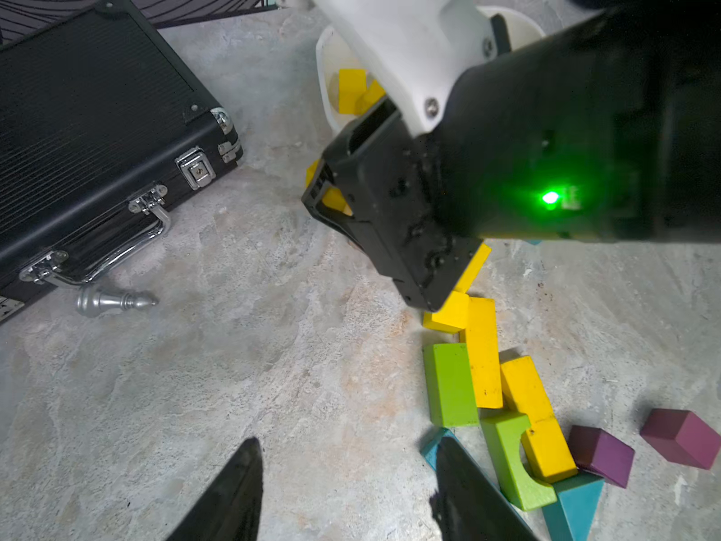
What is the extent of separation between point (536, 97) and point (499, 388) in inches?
9.47

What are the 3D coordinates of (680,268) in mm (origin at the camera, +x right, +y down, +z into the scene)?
(336, -1, 333)

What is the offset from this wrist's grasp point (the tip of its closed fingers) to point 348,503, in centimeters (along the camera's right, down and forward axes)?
(-0.7, 12.3, 14.6)

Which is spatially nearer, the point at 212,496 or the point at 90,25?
the point at 212,496

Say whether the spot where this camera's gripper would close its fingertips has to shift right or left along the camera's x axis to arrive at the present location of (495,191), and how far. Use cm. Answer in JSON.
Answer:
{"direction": "right", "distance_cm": 4.3}

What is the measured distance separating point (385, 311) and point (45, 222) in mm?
289

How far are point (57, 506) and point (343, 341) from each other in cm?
25.3

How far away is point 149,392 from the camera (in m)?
0.255

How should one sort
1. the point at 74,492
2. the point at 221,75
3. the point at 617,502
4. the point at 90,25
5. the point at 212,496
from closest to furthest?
1. the point at 212,496
2. the point at 74,492
3. the point at 617,502
4. the point at 90,25
5. the point at 221,75

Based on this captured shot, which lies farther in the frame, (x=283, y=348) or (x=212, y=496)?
(x=283, y=348)

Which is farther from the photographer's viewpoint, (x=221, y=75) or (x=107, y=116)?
(x=221, y=75)

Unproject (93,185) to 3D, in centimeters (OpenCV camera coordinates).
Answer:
(-22.1, -6.5, 24.3)

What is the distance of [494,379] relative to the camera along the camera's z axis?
26.5cm

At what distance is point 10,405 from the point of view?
0.243 metres

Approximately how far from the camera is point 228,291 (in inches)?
11.31

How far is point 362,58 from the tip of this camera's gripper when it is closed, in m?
0.115

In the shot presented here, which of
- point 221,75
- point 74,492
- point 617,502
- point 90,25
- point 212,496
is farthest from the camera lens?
point 221,75

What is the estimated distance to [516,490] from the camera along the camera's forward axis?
0.751ft

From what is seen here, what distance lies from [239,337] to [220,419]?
0.216ft

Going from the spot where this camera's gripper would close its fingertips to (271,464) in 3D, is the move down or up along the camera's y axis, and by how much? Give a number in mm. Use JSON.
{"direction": "down", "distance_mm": 98}

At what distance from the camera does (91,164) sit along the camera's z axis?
249 mm

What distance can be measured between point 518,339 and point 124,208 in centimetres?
37.5

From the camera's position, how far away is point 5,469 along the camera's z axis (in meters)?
0.229

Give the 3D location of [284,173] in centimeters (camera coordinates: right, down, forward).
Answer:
(-8.5, -10.0, 33.3)

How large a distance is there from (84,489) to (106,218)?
0.675 ft

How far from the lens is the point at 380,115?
0.386 ft

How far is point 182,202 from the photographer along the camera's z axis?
0.301m
